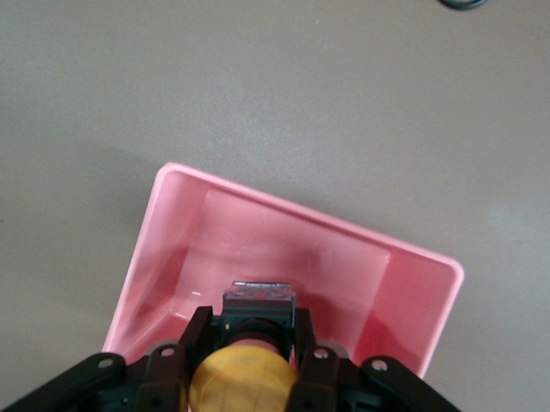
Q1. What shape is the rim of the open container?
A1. Rectangular with rounded corners

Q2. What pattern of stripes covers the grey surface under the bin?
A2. No stripes; the surface is plain

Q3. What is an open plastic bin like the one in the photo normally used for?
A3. Holding or storing items

Q4. Give the range difference of the surface at (x=176, y=342) relative to the surface at (x=247, y=395). (Unit: centimeters)
A4. 2.8 centimetres

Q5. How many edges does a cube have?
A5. Twelve

Q6. Is the surface at (x=196, y=186) located more distant from the camera compared to the surface at (x=433, y=267)?
A6. yes

Q7. How far is the pink box at (x=421, y=296) beyond the spot at (x=241, y=381) as seen from the camera (centimeters)?
A7. 6.2 centimetres

Q8. Looking at this photo, what's the depth of the surface at (x=423, y=96) (centimeters)?
A8. 21.1 centimetres

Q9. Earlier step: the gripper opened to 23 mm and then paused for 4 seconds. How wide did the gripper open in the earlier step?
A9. The gripper opened to 23 mm.

